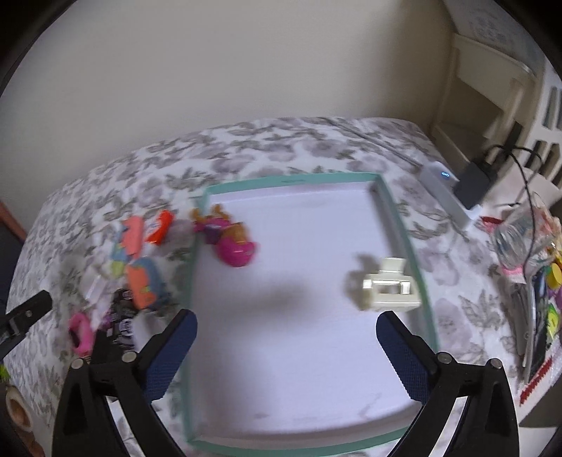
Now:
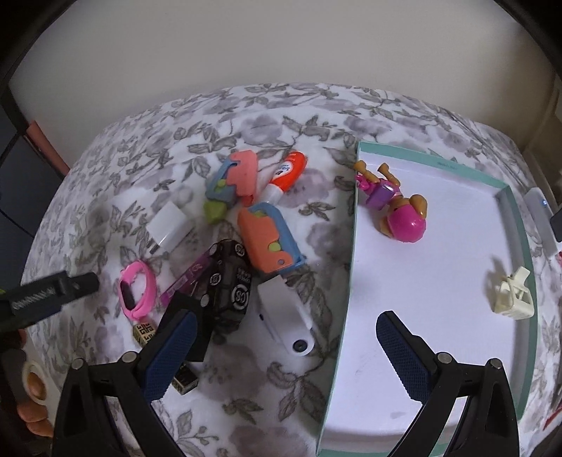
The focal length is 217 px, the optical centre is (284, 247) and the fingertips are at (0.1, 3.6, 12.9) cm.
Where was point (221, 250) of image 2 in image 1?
[117, 297]
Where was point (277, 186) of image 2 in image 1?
[150, 242]
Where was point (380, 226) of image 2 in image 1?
[220, 257]
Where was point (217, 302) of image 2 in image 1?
[115, 332]
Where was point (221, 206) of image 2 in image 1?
[120, 264]
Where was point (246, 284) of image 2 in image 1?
[131, 318]
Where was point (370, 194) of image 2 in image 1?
[206, 233]
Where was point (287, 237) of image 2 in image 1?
[154, 281]
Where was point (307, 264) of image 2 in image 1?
[171, 298]
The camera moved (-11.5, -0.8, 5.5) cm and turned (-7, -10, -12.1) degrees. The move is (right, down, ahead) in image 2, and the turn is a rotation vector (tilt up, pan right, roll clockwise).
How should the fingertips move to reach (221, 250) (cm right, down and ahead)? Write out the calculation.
In image 1: (117, 297)
Lens distortion: too large to triangulate
Estimated depth ≈ 17.3 cm
Right of the camera ≈ -5.2 cm
Down from the camera ≈ 0.2 cm
From the fingertips = (right, down, depth) - fingertips = (-5.2, 0.2, 17.3) - (0.1, 3.6, 12.9) = (-5.3, -3.4, 4.4) cm
Would the fingertips close on that exact spot? no
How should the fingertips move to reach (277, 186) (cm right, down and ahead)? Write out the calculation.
In image 1: (150, 242)
Lens distortion: too large to triangulate
Estimated depth ≈ 21.0 cm
Right of the camera ≈ -0.8 cm
Down from the camera ≈ -6.1 cm
From the fingertips = (right, down, depth) - fingertips = (-0.8, -6.1, 21.0) - (0.1, 3.6, 12.9) = (-0.9, -9.7, 8.1) cm
Would the fingertips close on that exact spot? no
